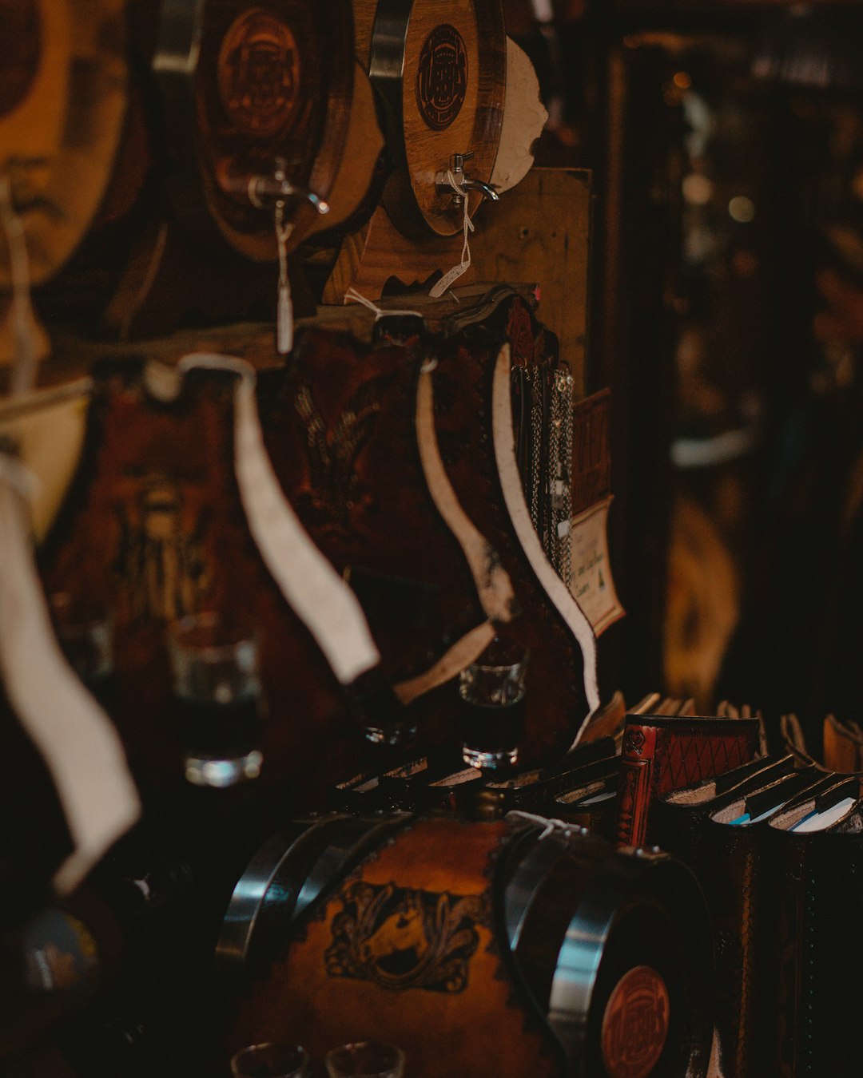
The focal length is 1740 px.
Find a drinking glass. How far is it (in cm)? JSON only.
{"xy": [216, 699], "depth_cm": 62.5}
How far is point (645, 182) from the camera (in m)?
1.325
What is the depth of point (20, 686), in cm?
59.6
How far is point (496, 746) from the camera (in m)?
0.738
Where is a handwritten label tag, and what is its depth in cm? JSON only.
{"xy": [594, 567], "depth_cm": 103.1}
